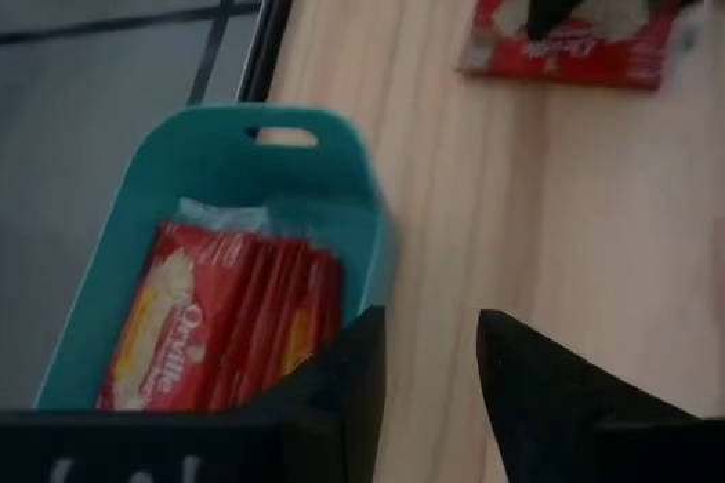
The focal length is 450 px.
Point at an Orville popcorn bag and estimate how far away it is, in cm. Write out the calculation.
Pixel: (605, 46)
Edge pixels: (466, 44), (669, 44)
Apparent size = 669 - 466 = 203 px
Actual size: about 15.7 cm
Distance from the camera = focal length * actual size / apparent size = 450 * 15.7 / 203 = 34.8 cm
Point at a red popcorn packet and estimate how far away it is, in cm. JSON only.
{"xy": [178, 324], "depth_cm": 27.9}
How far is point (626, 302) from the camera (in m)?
0.295
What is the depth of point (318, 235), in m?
0.375
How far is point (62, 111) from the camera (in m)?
1.941
